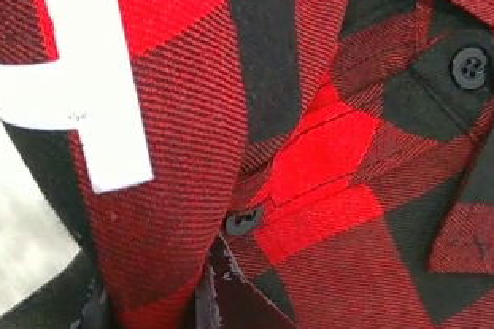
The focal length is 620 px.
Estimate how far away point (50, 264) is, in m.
0.21
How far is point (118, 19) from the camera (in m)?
0.08
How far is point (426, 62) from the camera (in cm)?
19.7
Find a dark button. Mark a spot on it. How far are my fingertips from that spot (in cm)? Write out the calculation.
Where the fingertips would meet: pixel (166, 237), depth ≈ 14.9 cm
Dark button: pixel (470, 59), depth ≈ 19.8 cm
Ahead = object depth - fingertip depth = 19.8 - 14.9 = 4.9 cm
Right of the fingertips ≈ 9.5 cm
Down from the fingertips ≈ -5.1 cm
Total distance = √(ahead² + right² + down²) = √(4.9² + 9.5² + (-5.1)²) = 11.8 cm
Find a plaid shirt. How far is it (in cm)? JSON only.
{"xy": [378, 102], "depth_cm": 19.6}
